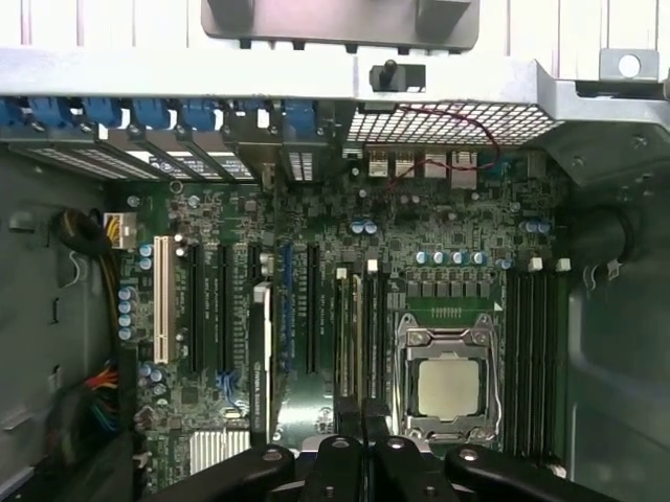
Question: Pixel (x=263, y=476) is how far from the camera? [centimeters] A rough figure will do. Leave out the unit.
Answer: 10

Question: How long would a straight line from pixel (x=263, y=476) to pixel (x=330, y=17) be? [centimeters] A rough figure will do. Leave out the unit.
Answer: 31

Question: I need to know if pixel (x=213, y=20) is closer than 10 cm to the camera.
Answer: nope

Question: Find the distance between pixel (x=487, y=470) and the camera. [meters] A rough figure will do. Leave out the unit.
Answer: 0.10

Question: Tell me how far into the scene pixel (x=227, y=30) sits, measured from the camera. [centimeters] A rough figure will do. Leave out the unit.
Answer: 30

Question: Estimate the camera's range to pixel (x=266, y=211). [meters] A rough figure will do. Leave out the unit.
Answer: 0.29

